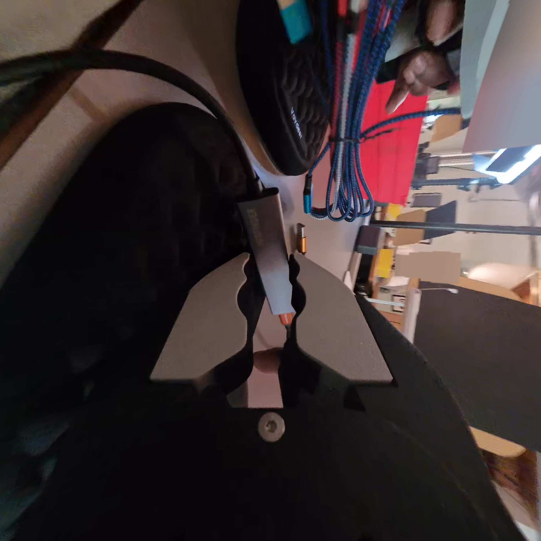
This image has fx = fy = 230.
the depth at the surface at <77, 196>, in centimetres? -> 7.0 centimetres.
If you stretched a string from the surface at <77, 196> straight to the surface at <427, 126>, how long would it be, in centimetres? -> 366.7 centimetres.
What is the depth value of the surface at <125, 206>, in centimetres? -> 7.5 centimetres.
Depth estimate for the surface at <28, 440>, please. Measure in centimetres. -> 6.2 centimetres.
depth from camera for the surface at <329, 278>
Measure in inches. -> 4.1 inches.
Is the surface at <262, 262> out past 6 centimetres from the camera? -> Yes.
